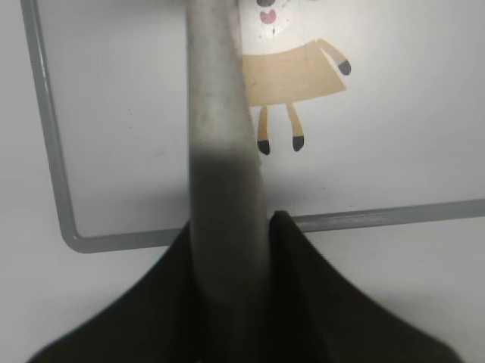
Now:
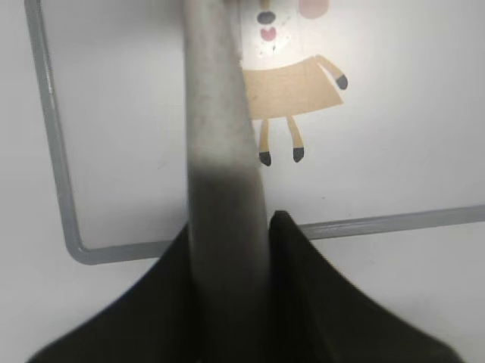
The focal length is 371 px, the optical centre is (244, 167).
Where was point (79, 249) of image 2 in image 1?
[74, 237]
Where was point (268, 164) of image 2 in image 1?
[267, 153]
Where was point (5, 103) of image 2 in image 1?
[1, 89]
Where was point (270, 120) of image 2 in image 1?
[269, 107]
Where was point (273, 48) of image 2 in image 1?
[273, 31]
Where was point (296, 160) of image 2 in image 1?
[296, 149]
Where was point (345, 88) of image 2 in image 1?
[347, 73]
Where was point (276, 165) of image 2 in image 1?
[275, 154]
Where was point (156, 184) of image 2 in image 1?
[152, 172]
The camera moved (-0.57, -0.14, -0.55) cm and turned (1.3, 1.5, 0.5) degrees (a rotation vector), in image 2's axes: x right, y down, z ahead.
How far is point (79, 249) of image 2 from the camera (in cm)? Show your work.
Same point in image 1: (74, 237)
Lens distortion: small
With the camera's turn undone = (74, 237) rotated by (-1.3, -1.5, -0.5) degrees = (62, 248)
Parallax in x = 62 − 79 = -17 px
Pixels from centre = 62 − 244 = -182 px
Depth = (focal length × move right − pixels from centre × move ahead) / parallax = (371 × (-0.57) − (-182) × (-0.55)) / (-17) = (-211.47 − 100.1) / (-17) = -311.57 / (-17) = 18.3 cm
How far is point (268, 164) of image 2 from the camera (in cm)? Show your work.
Same point in image 1: (267, 153)
Lens distortion: small
With the camera's turn undone = (267, 153) rotated by (-1.3, -1.5, -0.5) degrees = (257, 161)
Parallax in x = 257 − 268 = -11 px
Pixels from centre = 257 − 244 = 13 px
Depth = (focal length × move right − pixels from centre × move ahead) / parallax = (371 × (-0.57) − 13 × (-0.55)) / (-11) = (-211.47 − (-7.15)) / (-11) = -204.32 / (-11) = 18.6 cm
